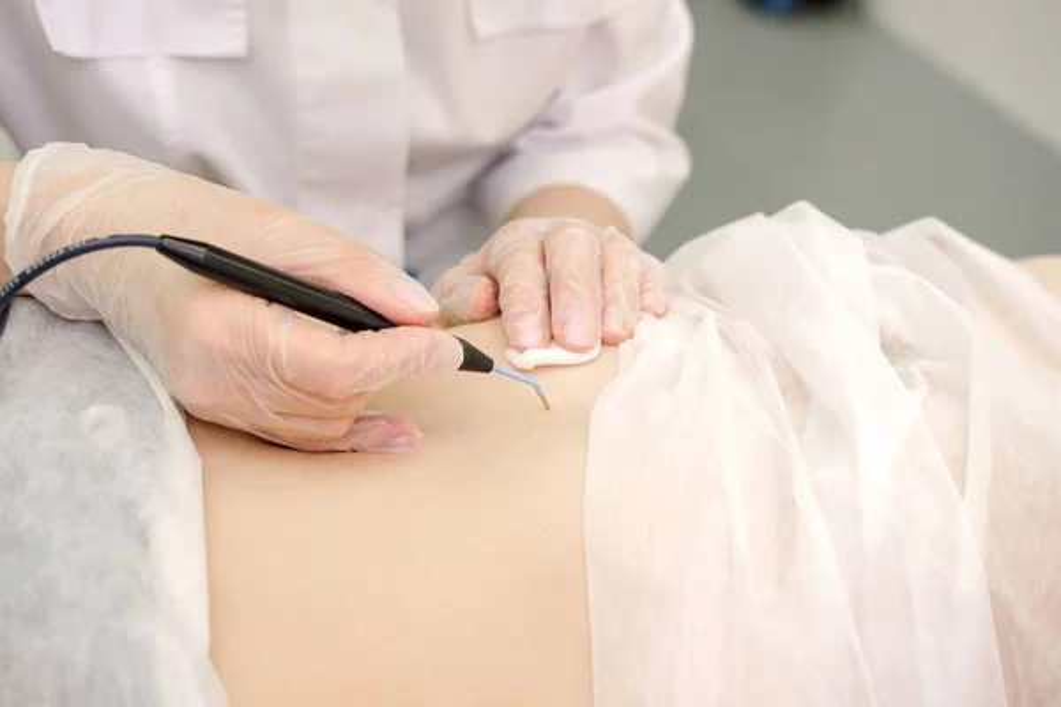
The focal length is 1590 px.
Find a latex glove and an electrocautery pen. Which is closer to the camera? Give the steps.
Latex glove: pixel (556, 285), depth ≈ 73.6 cm
Electrocautery pen: pixel (305, 296), depth ≈ 61.1 cm
Depths: 61.1 < 73.6
Closer to the camera: electrocautery pen
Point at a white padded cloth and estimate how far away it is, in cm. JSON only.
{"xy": [550, 356], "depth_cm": 69.0}
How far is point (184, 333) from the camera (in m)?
0.622
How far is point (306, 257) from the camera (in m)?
0.631
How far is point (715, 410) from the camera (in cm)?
63.7
